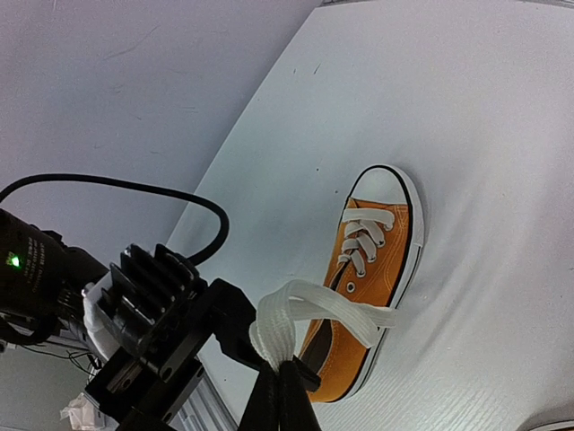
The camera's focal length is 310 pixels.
Prompt: For this image, determine the depth of the spot at pixel (x=401, y=51).
Response: About 0.387m.

Prompt: Check whether the distance from the camera to the spot at pixel (x=469, y=365) is below 0.3m. Reply YES or NO.
Response: YES.

Prompt: Is the spot at pixel (x=466, y=362) out past 0.12m from the camera? Reply YES or NO.
Response: YES.

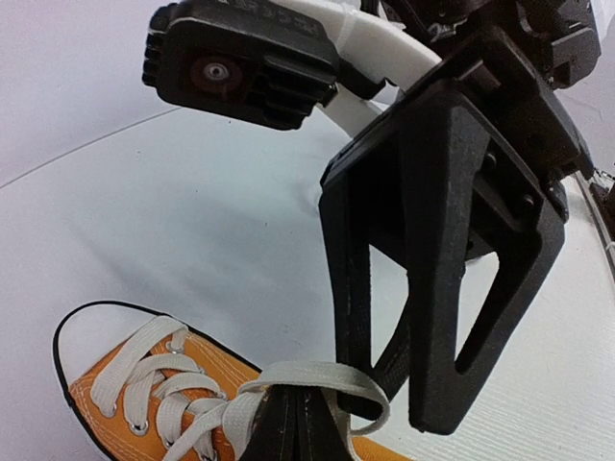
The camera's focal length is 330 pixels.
Prompt: For this image, determine the depth of the spot at pixel (x=164, y=84).
Response: About 0.084m.

Prompt: Check whether the distance from the camera to the spot at pixel (x=372, y=103) is below 0.2m. Reply YES or NO.
Response: YES.

Prompt: Is the spot at pixel (x=216, y=297) out past 0.091m from the camera? Reply YES or NO.
Response: YES.

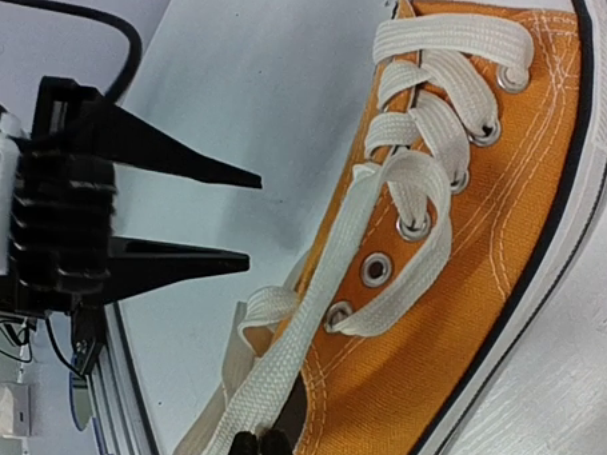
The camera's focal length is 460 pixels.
Prompt: For this image, determine the depth of the spot at pixel (x=538, y=315).
Response: About 0.136m.

Prompt: Check whether the distance from the camera to the spot at pixel (x=594, y=208) is below 0.3m. Reply YES or NO.
Response: YES.

Prompt: Is the spot at pixel (x=264, y=183) out past 0.13m from the camera? Reply YES or NO.
Response: YES.

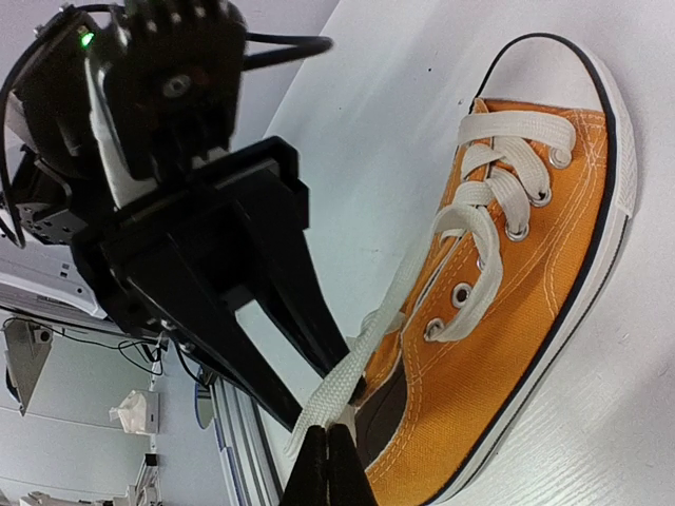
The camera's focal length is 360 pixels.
Prompt: For this image, determine the depth of the spot at pixel (x=408, y=327).
Response: About 0.132m.

Prompt: Check whether the distance from the camera to the spot at pixel (x=131, y=459) is below 1.1m. Reply YES or NO.
Response: NO.

Prompt: Is the spot at pixel (x=159, y=411) out past 1.1m from the camera? Reply YES or NO.
Response: NO.

